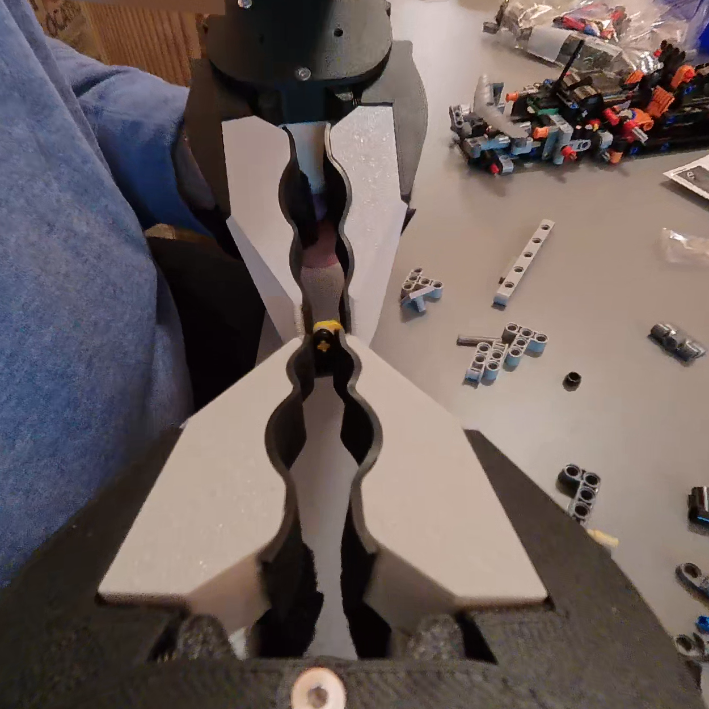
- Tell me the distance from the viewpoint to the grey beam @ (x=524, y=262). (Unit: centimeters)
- 29.6 cm.
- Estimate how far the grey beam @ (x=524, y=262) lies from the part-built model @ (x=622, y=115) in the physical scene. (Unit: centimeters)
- 17.0 cm.
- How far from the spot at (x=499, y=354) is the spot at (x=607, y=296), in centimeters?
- 8.7 cm.
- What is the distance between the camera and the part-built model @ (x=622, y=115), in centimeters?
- 36.9 cm.
